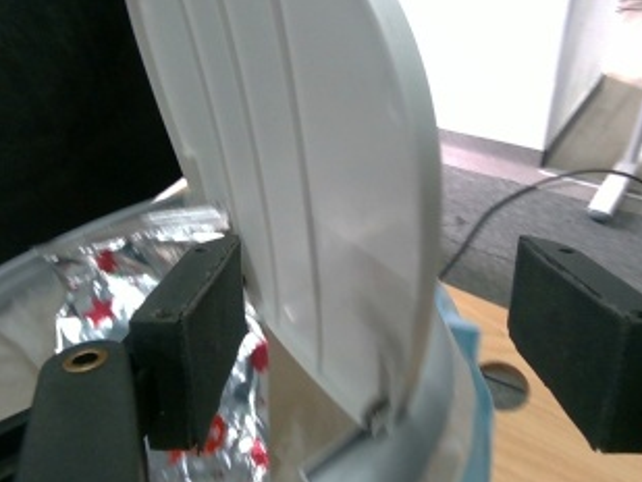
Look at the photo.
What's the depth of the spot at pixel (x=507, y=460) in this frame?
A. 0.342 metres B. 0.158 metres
A
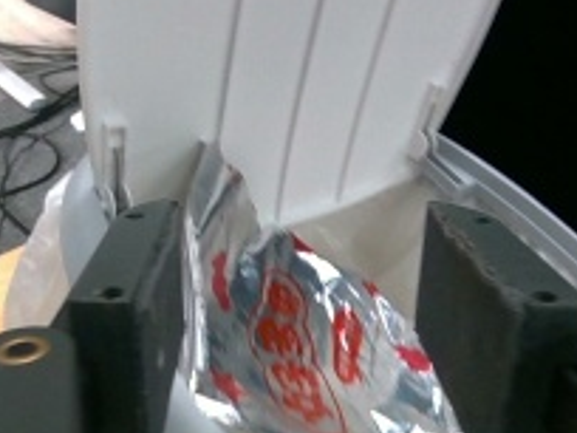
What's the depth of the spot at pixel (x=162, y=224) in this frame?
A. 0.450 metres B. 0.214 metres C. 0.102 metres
C
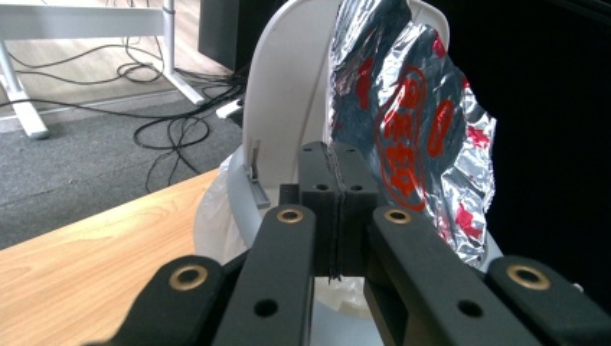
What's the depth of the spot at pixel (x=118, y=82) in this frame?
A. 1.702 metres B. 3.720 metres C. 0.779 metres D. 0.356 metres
A
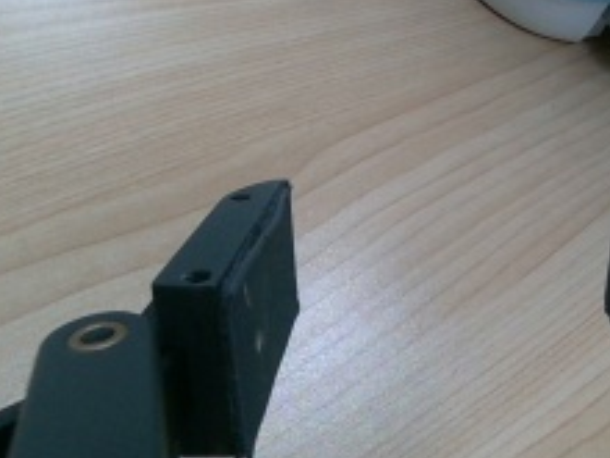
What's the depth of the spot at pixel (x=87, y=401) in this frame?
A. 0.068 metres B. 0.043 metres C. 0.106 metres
A
